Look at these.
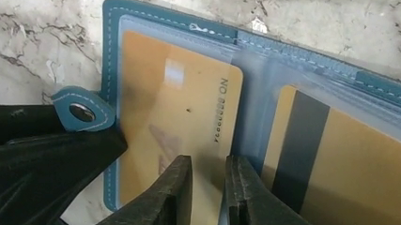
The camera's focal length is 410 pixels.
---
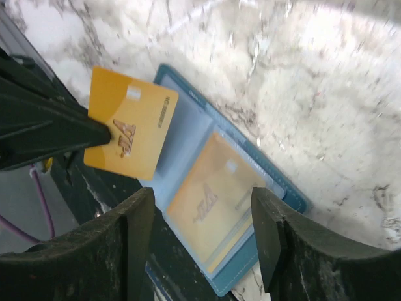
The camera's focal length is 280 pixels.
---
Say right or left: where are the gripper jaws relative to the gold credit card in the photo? right
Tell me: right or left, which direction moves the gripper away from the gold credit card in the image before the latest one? left
